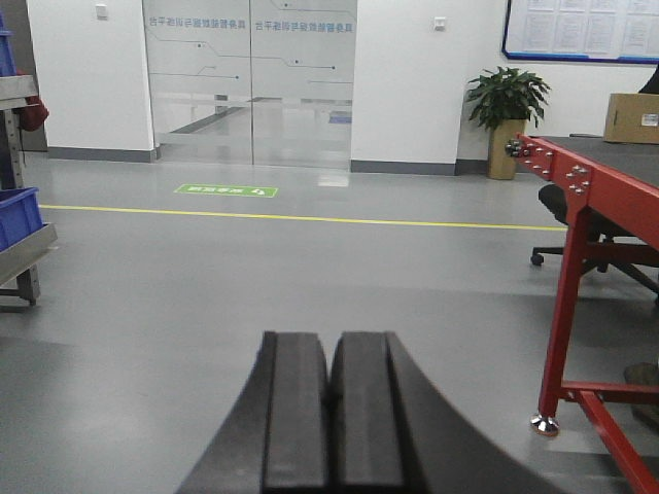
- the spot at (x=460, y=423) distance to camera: 9 centimetres
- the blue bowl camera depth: not visible
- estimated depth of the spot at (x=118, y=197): 363 centimetres
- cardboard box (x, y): (x=630, y=118)
